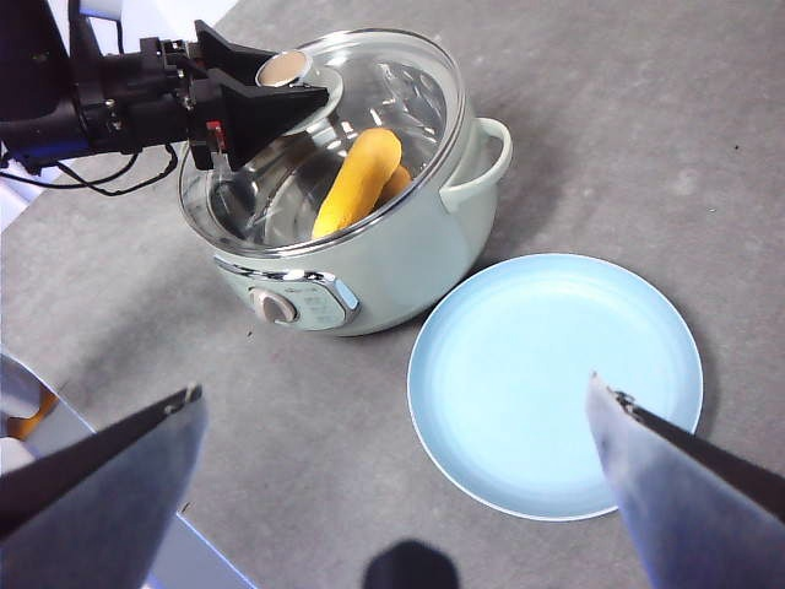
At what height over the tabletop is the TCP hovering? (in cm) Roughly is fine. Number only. 27
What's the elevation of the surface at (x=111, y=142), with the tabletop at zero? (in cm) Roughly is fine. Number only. 23
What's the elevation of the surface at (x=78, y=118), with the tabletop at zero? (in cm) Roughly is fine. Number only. 25
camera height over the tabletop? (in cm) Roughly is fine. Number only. 39
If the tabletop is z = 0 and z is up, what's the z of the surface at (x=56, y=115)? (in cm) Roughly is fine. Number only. 25
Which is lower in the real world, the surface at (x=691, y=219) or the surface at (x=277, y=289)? surface at (x=691, y=219)
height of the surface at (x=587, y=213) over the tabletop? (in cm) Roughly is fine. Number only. 0
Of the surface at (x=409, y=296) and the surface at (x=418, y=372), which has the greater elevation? surface at (x=409, y=296)
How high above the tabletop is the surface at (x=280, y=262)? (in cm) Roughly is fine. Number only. 13
